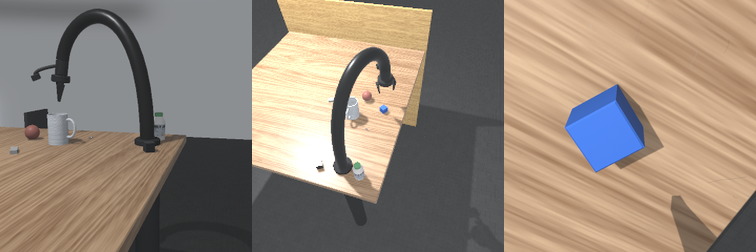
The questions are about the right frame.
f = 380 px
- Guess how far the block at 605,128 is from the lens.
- 210 mm
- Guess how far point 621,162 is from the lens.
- 254 mm
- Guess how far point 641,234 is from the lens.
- 277 mm
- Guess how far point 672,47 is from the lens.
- 225 mm
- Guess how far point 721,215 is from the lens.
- 271 mm
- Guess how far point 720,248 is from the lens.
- 1360 mm
